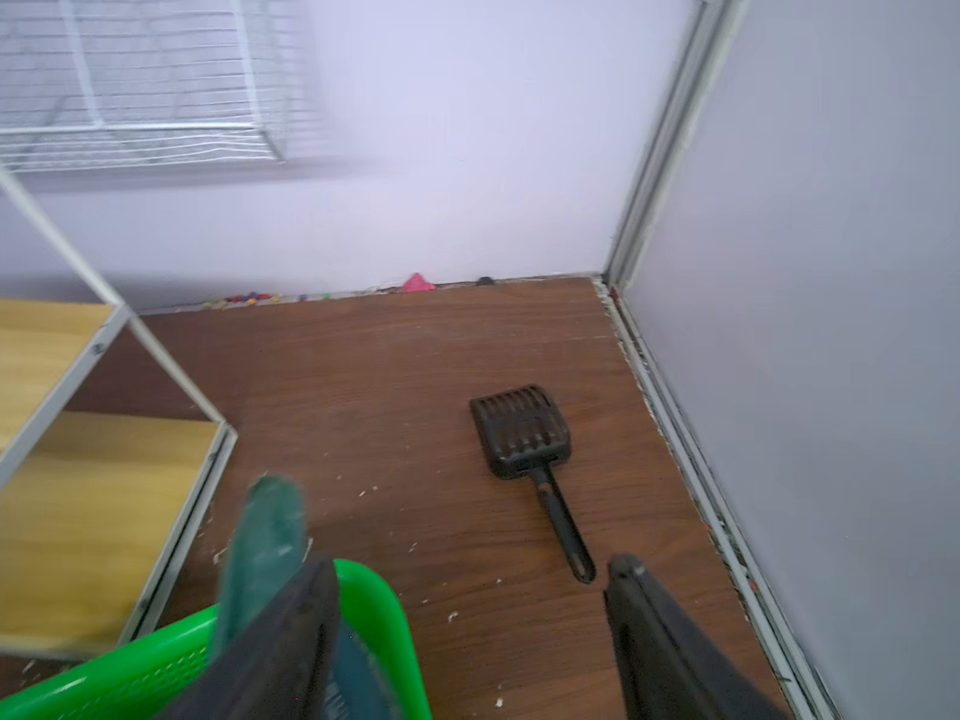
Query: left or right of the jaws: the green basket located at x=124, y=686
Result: left
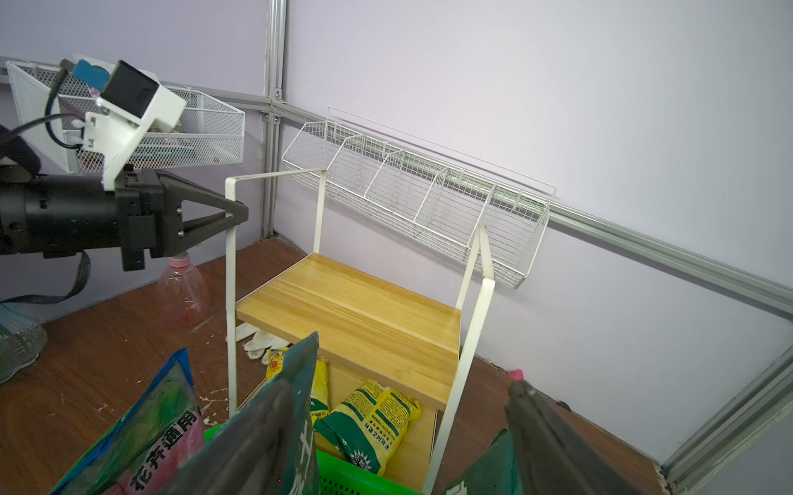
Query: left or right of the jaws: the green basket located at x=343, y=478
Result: left
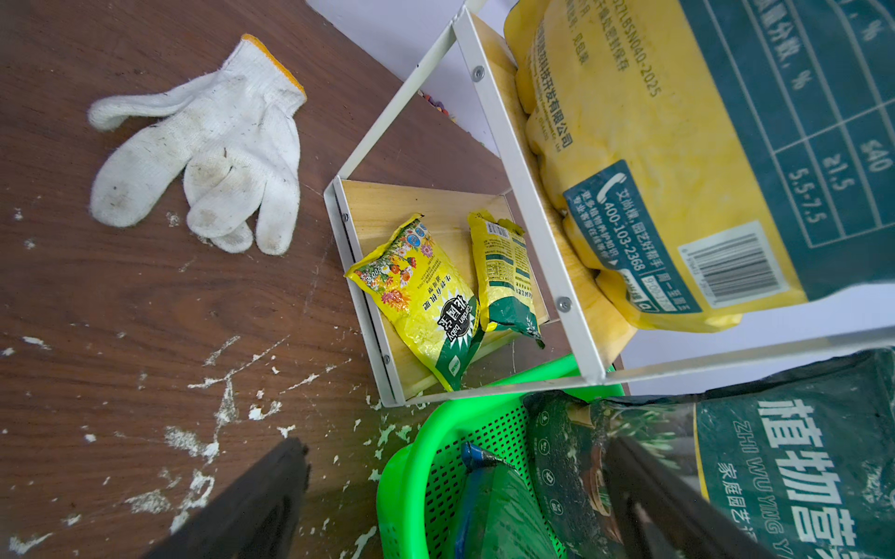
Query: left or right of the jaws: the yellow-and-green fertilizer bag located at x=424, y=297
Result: left
